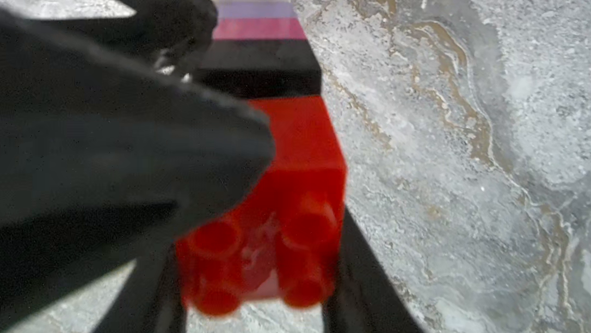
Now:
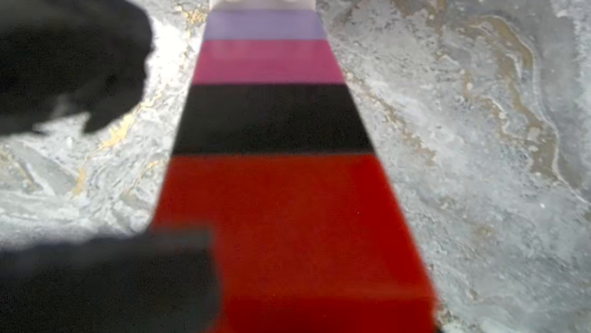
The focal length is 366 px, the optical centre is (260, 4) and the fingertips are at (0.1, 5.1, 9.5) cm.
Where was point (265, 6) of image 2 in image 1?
out of view
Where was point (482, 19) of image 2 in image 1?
[424, 23]
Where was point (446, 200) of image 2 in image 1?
[401, 181]
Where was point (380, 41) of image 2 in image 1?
[344, 38]
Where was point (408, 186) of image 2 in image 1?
[369, 167]
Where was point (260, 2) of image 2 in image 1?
out of view
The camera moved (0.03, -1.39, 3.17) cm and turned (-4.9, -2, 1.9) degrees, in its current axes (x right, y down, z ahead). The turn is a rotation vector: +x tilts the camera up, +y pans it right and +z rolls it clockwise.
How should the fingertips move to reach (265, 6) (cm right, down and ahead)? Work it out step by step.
Same point in image 1: out of view, so can't triangulate
Depth by eye ~ 10.7 cm
Right of the camera = (x - centre x) * depth / focal length = (265 - 260) * 10.7 / 366 = 0.1 cm
Down from the camera = (y - centre y) * depth / focal length = (6 - 4) * 10.7 / 366 = 0.1 cm
Offset = (right, down, depth) - fingertips = (0.1, 0.1, 10.7) - (0.1, 5.1, 9.5) = (0.0, -5.0, 1.2) cm
Would the fingertips close on that exact spot? no
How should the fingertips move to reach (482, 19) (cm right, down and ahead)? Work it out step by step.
Same point in image 1: (424, 23)
Lens distortion: small
With the camera's turn undone = (424, 23) rotated by (4.9, 2, -1.9) degrees = (440, -14)
Parallax in x = 440 - 482 = -42 px
Pixels from centre = 440 - 260 = 180 px
Depth = (focal length * move right - pixels from centre * move ahead) / parallax = (366 * 0.03 - 180 * 3.17) / (-42) = (10.98 - 570.6) / (-42) = -559.62 / (-42) = 13.3 cm
Right of the camera = (x - centre x) * depth / focal length = (482 - 260) * 13.3 / 366 = 8.1 cm
Down from the camera = (y - centre y) * depth / focal length = (19 - 4) * 13.3 / 366 = 0.5 cm
Offset = (right, down, depth) - fingertips = (8.1, 0.5, 13.3) - (0.1, 5.1, 9.5) = (8.0, -4.6, 3.8) cm
Would the fingertips close on that exact spot? no
